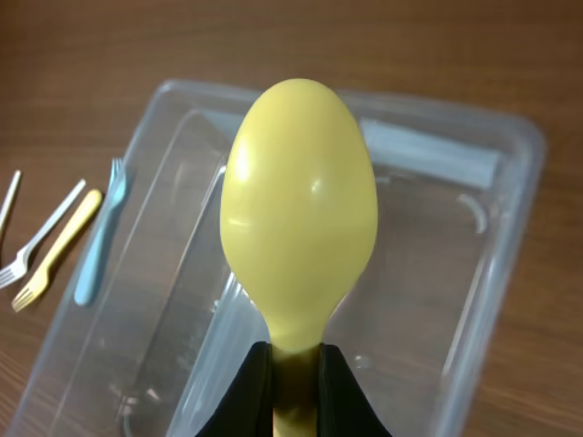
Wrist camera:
Give me the range from the camera to the surface at column 396, row 247. I need it in mm. -> I'd say 301 millimeters.
Report the depth value at the surface at column 254, row 232. I need it in mm. -> The camera is 84 millimeters from the surface at column 254, row 232.
What's the distance between the surface at column 459, row 253 and the surface at column 396, row 247 in mm? -> That's roughly 45 millimeters.
At what distance from the camera does the surface at column 338, row 23 appear in mm? -> 375 millimeters or so.
Of the two, the surface at column 340, row 112 and the surface at column 381, row 187, which is closest to the camera? -> The surface at column 340, row 112 is closer to the camera.
Which object, the surface at column 400, row 55 or the surface at column 459, row 253, has more distance to the camera? -> The surface at column 400, row 55 sits farther back.
Estimate the distance that separates the surface at column 254, row 232 and the surface at column 400, row 55. I need it in mm. -> It's about 313 millimeters.
